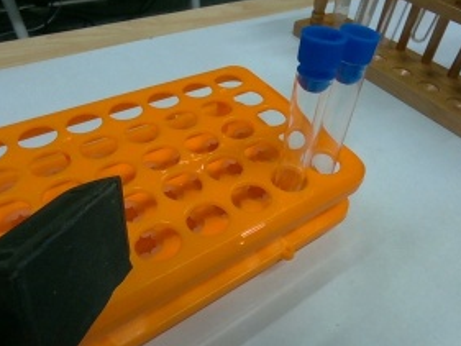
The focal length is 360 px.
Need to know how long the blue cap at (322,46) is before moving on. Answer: 2.3 centimetres
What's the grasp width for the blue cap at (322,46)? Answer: 1.4 centimetres
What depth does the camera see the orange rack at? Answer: 18.7 centimetres
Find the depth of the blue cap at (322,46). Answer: 11.9 centimetres
